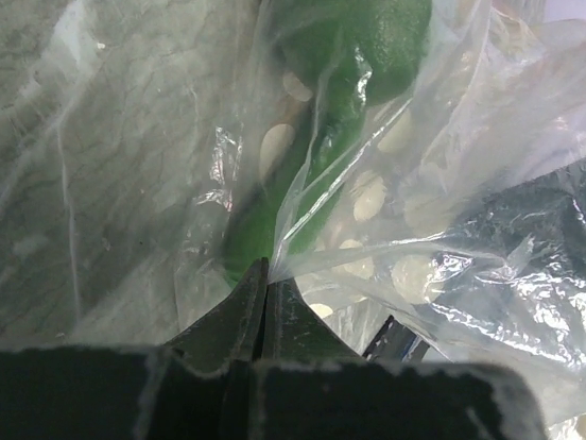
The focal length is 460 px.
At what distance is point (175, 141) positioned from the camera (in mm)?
155

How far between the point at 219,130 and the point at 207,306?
7.2 centimetres

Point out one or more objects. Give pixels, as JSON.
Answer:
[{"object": "bag", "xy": [480, 225]}]

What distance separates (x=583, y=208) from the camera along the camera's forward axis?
0.194 m

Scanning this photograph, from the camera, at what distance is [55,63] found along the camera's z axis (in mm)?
116

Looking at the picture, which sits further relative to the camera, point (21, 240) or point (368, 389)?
point (21, 240)

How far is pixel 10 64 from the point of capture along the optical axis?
10.8cm

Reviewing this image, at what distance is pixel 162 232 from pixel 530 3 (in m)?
0.587

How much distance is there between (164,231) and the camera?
0.524ft

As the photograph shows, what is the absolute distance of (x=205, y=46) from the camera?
15.5 centimetres

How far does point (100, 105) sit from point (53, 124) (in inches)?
0.58

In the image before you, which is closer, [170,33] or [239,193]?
[170,33]

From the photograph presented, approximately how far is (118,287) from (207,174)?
51 millimetres

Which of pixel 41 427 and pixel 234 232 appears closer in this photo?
pixel 41 427

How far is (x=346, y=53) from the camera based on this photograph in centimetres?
17.3

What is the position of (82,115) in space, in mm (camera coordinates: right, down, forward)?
(-58, -29, 125)

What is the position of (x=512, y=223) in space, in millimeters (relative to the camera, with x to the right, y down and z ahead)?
(93, 2, 193)

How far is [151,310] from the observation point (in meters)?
0.163
